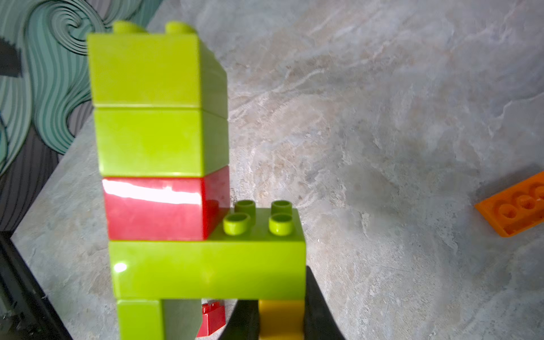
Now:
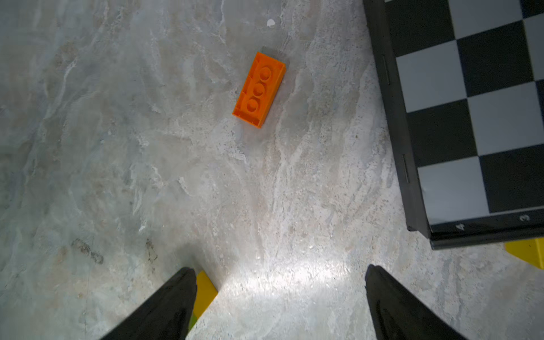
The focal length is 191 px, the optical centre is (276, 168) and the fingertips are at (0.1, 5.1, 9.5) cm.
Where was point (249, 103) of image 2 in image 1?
[508, 207]
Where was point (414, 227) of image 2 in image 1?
out of view
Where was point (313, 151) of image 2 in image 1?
out of view
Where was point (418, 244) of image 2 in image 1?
out of view
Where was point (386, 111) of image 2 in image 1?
out of view
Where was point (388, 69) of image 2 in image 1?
out of view
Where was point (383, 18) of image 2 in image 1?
out of view
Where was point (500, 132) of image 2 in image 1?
out of view
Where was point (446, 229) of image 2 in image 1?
out of view
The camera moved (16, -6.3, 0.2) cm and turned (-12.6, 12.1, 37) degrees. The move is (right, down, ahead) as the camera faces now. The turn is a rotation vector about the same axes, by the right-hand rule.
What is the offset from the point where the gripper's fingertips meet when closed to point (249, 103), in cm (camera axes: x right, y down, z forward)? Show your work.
In image 1: (508, 207)
Lens distortion: small
Corrected for the turn = (508, 207) rotated by (12.6, -12.1, -37) degrees = (408, 49)
Parallax in x = 408 - 249 = 159 px
Pixels from centre = 408 - 276 = 132 px
Depth = (focal length · move right - pixels from centre · move ahead) / parallax = (191 · 16 - 132 · 0.2) / 159 = (3056 - 26.4) / 159 = 3029.6 / 159 = 19.1 cm
Right of the camera ≈ -2.8 cm
Down from the camera ≈ -6.0 cm
From the fingertips = (right, down, depth) - fingertips = (-2.8, -6.0, 19.1) - (0.1, 5.1, 9.5) = (-2.9, -11.1, 9.6) cm
Would the fingertips close on that exact spot? no
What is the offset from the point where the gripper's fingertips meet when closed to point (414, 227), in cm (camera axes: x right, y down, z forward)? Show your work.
In image 1: out of view, so can't triangulate
Depth ≈ 17.1 cm
Right of the camera ≈ 12.3 cm
Down from the camera ≈ 5.0 cm
From the fingertips = (right, down, depth) - fingertips = (12.3, 5.0, 17.1) - (0.1, 5.1, 9.5) = (12.2, -0.1, 7.6) cm
Would the fingertips close on that exact spot? no
